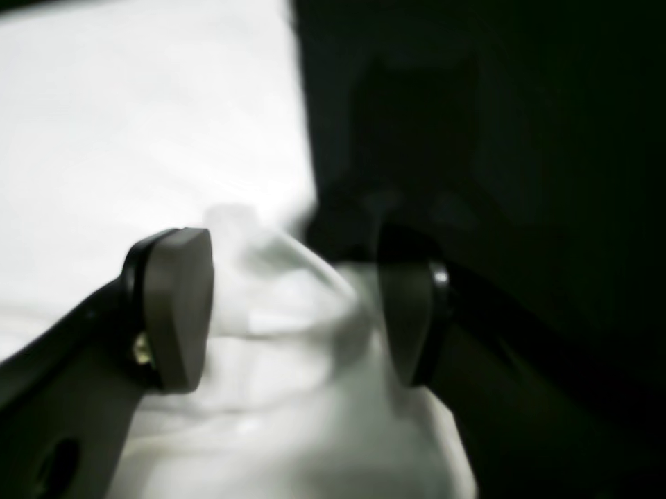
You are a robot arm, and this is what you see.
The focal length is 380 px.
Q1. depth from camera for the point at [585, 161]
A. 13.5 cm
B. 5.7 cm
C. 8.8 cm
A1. A

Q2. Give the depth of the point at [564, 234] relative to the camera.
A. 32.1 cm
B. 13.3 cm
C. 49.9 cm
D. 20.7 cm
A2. B

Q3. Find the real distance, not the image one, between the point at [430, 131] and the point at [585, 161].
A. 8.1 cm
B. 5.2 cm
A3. B

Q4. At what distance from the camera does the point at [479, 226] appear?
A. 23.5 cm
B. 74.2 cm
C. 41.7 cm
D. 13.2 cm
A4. D

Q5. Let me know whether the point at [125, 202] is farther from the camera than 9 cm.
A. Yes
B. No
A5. A

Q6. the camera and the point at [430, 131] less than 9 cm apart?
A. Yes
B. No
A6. B

